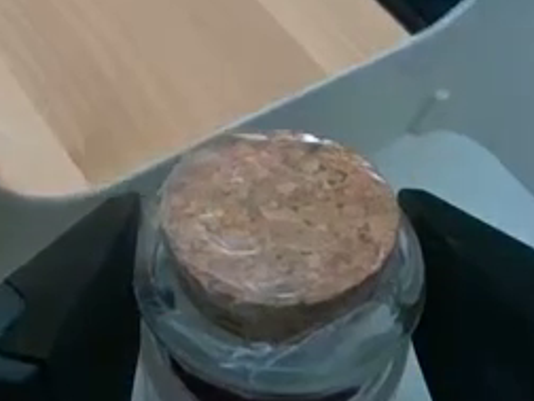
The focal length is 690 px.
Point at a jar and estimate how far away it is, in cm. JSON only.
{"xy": [278, 264], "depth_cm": 7.8}
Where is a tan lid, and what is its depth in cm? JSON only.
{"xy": [278, 211], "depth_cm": 8.4}
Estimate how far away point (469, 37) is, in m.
0.192
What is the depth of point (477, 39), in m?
0.193
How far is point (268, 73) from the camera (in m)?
0.233
